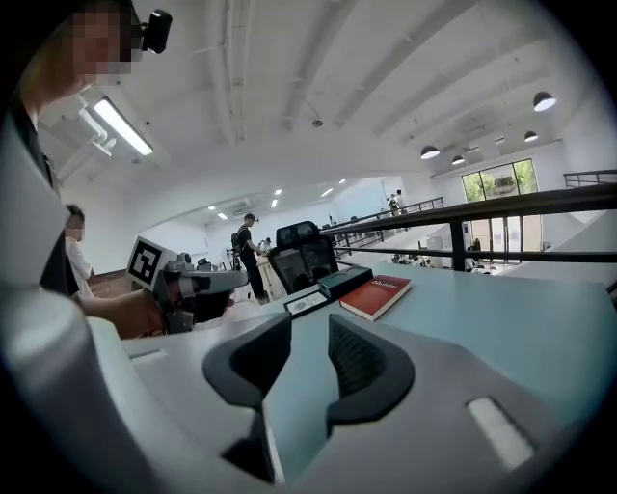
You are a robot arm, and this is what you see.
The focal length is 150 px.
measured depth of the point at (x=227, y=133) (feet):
7.2
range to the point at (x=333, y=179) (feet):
11.3
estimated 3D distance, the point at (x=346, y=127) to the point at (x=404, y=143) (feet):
8.2
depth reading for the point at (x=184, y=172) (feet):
7.5
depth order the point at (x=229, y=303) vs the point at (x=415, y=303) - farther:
point at (x=415, y=303)
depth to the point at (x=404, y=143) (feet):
13.6
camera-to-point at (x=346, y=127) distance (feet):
11.2
